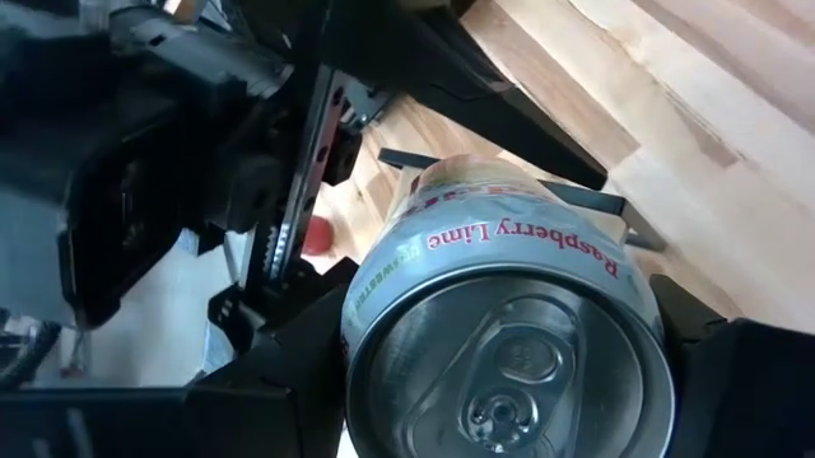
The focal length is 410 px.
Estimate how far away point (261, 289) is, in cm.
15.7
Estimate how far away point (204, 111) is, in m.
0.109
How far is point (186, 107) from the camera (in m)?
0.104
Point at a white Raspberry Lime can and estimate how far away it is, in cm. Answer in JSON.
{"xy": [510, 319], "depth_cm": 7.3}
